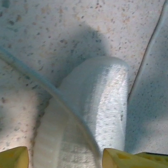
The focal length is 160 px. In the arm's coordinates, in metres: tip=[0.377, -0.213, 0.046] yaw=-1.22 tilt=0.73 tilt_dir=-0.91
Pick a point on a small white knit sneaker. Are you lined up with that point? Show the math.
Small white knit sneaker: pixel (96, 105)
Going straight down, the gripper lands at: (49, 144)
Gap right in the image ~ 0.025 m
Gap up in the image ~ 0.025 m
Image right, in the arm's axes = (cos(yaw), sin(yaw)) = (cos(-1.22), sin(-1.22)) = (0.344, -0.939)
Image up, in the arm's axes = (-sin(yaw), cos(yaw)) = (0.939, 0.344)
Move = gap right * image right + gap up * image up = 0.025 * (0.344, -0.939) + 0.025 * (0.939, 0.344) = (0.032, -0.015) m
Target = tip + move = (0.377, -0.213) + (0.032, -0.015) = (0.409, -0.228) m
Distance to move = sqrt(0.032**2 + (-0.015)**2) = 0.035 m
Lined up (within 0.02 m)? 0.035 >= 0.02, so no
